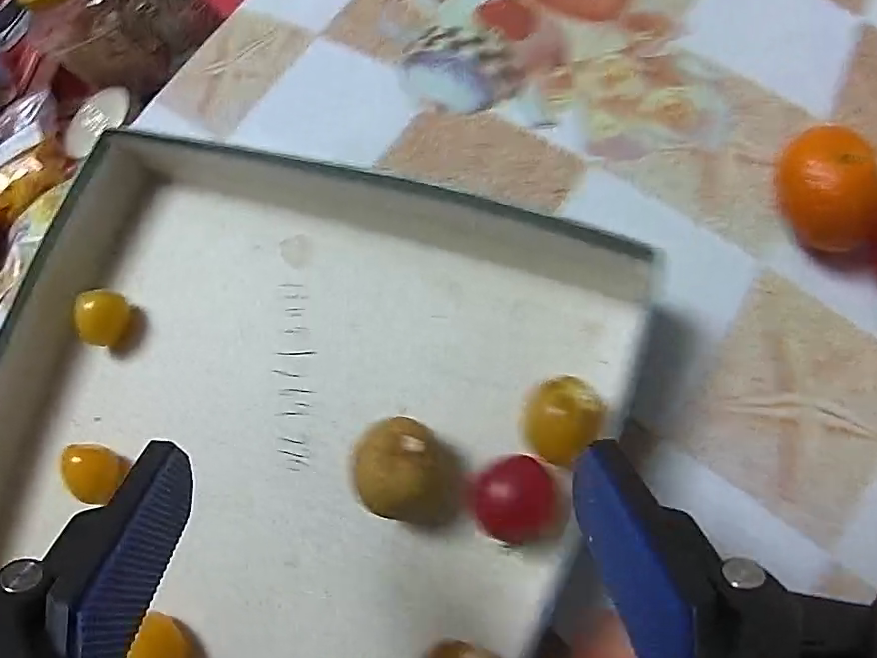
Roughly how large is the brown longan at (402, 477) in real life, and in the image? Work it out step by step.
True size ≈ 2.9 cm
Edge pixels: (402, 416), (402, 520)
Apparent size = 520 - 416 = 104 px
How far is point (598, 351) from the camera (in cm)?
17.0
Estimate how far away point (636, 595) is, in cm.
7.4
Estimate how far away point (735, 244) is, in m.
0.168
